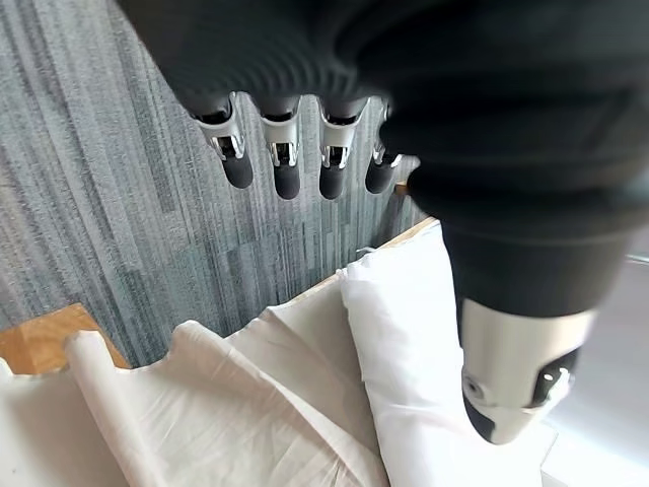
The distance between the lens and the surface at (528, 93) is 41 millimetres.
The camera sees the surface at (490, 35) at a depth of 40 millimetres.
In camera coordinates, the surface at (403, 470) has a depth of 253 millimetres.
